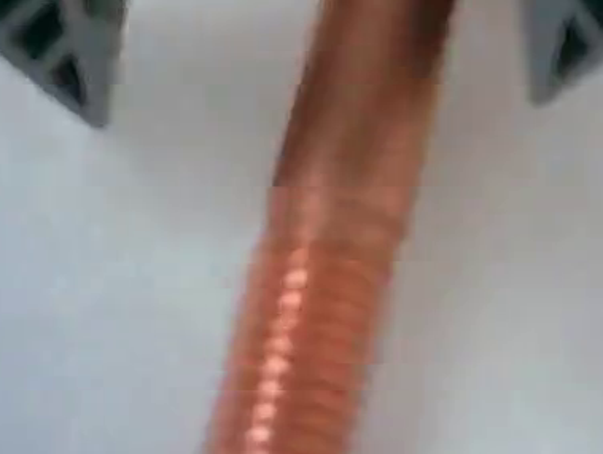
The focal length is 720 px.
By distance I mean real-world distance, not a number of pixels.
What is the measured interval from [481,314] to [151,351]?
5.9 centimetres

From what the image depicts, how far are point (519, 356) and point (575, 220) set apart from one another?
2.8cm

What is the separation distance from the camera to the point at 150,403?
13.7 cm

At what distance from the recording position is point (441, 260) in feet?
0.401

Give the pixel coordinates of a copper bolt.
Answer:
(314,335)

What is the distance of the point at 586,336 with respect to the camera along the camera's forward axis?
132mm

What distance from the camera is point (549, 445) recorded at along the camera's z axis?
0.477 ft

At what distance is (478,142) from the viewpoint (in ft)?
0.365

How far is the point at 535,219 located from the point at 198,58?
59 mm

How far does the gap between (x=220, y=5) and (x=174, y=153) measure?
0.076ft

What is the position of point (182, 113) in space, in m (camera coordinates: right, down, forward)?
(-0.018, -0.017, 0.110)

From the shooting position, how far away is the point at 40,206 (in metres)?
0.114

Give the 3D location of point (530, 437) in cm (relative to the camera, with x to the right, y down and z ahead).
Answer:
(4.4, 4.1, 14.4)

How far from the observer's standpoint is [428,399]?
0.450 ft

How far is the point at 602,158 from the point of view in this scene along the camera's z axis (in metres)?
0.114
